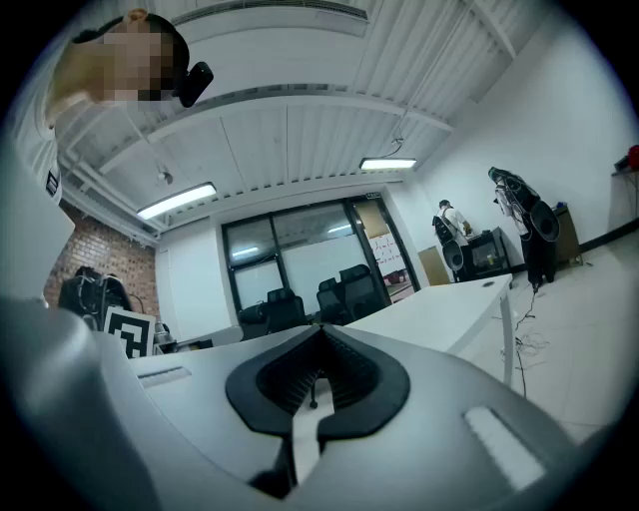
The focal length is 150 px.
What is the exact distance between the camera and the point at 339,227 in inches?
120.08

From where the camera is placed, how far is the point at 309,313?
2.497 meters

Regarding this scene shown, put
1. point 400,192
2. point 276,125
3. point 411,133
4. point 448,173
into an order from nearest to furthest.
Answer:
1. point 276,125
2. point 411,133
3. point 448,173
4. point 400,192

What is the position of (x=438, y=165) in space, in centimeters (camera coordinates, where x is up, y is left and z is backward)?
(186.1, -245.7, -241.9)

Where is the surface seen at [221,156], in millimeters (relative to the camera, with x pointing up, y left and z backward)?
(1284, 1323, -1560)

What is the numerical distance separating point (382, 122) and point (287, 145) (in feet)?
4.909

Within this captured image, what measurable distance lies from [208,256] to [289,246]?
143.0 cm

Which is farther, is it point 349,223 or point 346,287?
point 349,223

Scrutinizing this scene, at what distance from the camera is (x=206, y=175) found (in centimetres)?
171.9

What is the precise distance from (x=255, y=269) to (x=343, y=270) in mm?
1710

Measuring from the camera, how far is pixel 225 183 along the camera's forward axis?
203.3cm

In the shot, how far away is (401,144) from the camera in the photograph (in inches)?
83.26

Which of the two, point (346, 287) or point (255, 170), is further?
point (255, 170)

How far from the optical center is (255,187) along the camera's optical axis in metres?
2.399

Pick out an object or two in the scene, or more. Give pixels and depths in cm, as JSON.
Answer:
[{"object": "table", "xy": [450, 309], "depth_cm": 47.3}]

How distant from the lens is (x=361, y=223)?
3107 mm

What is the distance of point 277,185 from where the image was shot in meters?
2.556

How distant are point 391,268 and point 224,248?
3303mm
